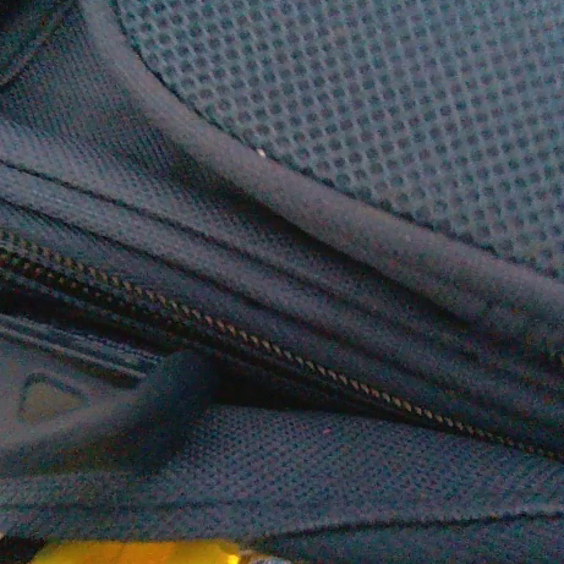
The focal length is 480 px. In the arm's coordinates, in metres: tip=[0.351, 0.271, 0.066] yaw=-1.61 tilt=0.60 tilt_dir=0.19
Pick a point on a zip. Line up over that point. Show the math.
Zip: at (250, 344)
Where the gripper would land: (281, 451)
Gap right in the picture ~ -0.001 m
Gap up in the picture ~ 0.022 m
Picture right, in the arm's axes = (cos(yaw), sin(yaw)) = (cos(-1.61), sin(-1.61)) = (-0.039, -0.999)
Picture up, in the arm's axes = (-sin(yaw), cos(yaw)) = (0.999, -0.039)
Move = gap right * picture right + gap up * picture up = -0.001 * (-0.039, -0.999) + 0.022 * (0.999, -0.039) = (0.022, 0.000) m
New position = tip + move = (0.351, 0.271) + (0.022, 0.000) = (0.373, 0.271) m
Distance to move = sqrt(0.022**2 + 0.000**2) = 0.022 m
Already lined up (within 0.02 m)? 0.022 >= 0.02, so no
